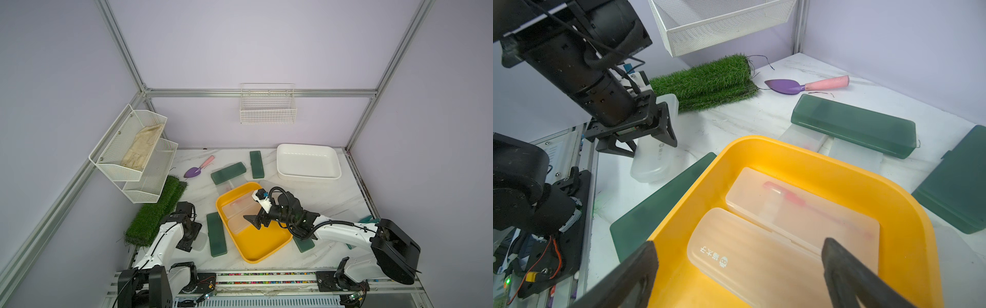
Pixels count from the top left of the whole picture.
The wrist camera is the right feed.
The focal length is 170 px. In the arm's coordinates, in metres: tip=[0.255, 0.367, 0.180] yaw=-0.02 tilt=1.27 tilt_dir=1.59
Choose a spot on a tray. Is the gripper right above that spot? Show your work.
Tray: at (786, 149)
Going straight down, the gripper lands at: (748, 294)
Error right in the image ≈ 0.065 m
Error up in the image ≈ 0.154 m
Image right, in the arm's axes = (cos(yaw), sin(yaw)) = (cos(-0.02), sin(-0.02)) = (1.000, -0.020)
Image up, in the arm's axes = (-sin(yaw), cos(yaw)) = (0.020, 1.000)
Move = error right × image right + error up × image up = 0.065 × (1.000, -0.020) + 0.154 × (0.020, 1.000) = (0.068, 0.153) m
New position = tip + move = (0.255, 0.367) + (0.068, 0.153) = (0.323, 0.520) m
Distance to move = √(0.068² + 0.153²) = 0.167 m
Lined up (within 0.02 m)? 0.167 ≥ 0.02, so no
